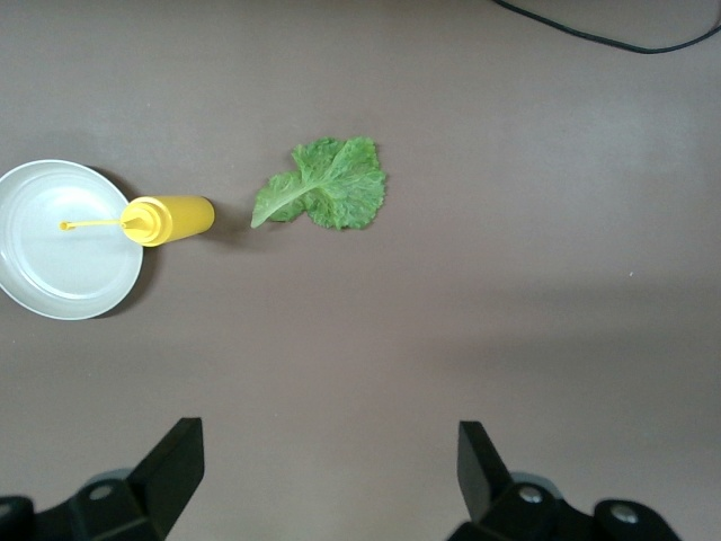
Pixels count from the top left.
the surface at (653, 306) depth value: 57.3 cm
the surface at (347, 428) distance from viewpoint: 59.9 cm
direct distance the surface at (653, 306)–the surface at (460, 390): 28.0 cm
range to the surface at (460, 390): 59.0 cm
depth at the surface at (270, 320): 57.4 cm
greater camera distance (the surface at (549, 59), the surface at (274, 482)): The surface at (274, 482)
depth reading for the surface at (119, 171): 54.3 cm
distance from the surface at (270, 320) to the surface at (347, 428): 18.3 cm
